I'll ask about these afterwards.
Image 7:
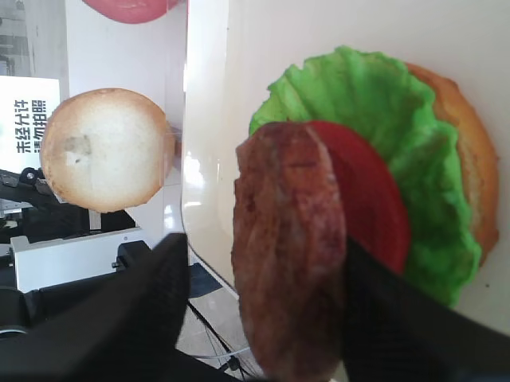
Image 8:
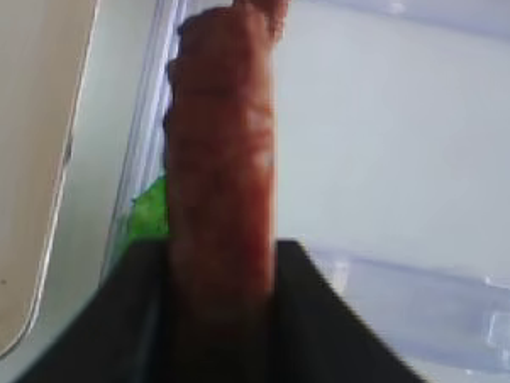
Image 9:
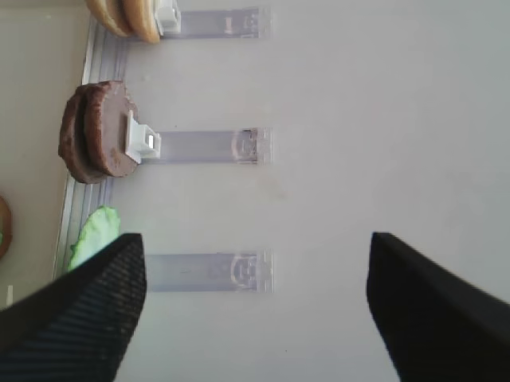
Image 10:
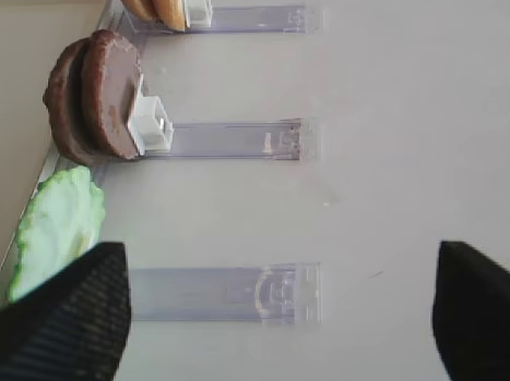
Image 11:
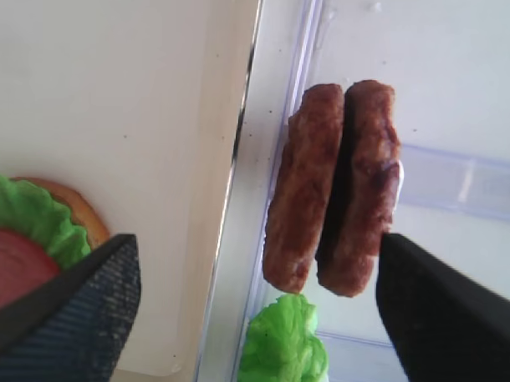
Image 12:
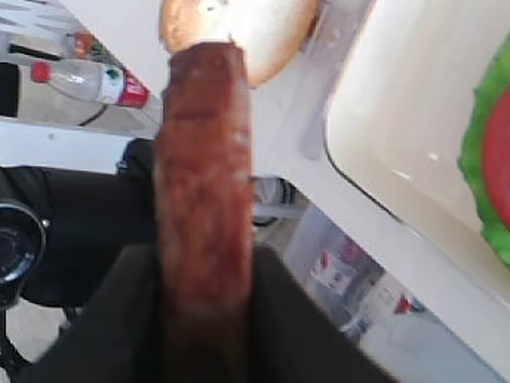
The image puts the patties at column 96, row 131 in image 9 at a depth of 316 mm.
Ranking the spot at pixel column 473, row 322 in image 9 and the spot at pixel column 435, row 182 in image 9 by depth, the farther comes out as the spot at pixel column 435, row 182 in image 9.
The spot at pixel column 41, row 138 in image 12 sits 992 mm from the camera.
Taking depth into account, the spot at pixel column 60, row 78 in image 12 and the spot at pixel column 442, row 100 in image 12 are 813 mm apart.
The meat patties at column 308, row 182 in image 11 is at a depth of 139 mm.
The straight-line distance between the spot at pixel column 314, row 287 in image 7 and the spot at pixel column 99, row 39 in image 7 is 466 mm.
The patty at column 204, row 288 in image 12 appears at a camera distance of 101 mm.
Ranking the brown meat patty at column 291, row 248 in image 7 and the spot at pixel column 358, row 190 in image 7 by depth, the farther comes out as the spot at pixel column 358, row 190 in image 7.
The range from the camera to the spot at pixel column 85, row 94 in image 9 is 333 mm.
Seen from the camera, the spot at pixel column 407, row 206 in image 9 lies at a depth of 377 mm.
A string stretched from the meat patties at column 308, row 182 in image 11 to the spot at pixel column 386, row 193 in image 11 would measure 26 mm.
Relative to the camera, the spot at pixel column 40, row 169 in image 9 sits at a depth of 407 mm.
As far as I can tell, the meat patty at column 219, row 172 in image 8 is 101 mm from the camera.
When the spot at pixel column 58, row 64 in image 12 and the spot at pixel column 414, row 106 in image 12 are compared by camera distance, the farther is the spot at pixel column 58, row 64 in image 12.
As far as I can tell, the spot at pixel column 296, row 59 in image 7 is 201 mm from the camera.
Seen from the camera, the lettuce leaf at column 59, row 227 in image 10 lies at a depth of 290 mm.
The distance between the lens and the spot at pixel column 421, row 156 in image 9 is 388 mm.
